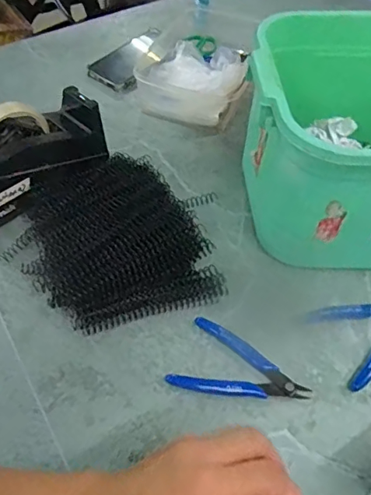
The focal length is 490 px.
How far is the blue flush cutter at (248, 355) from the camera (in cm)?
46.5
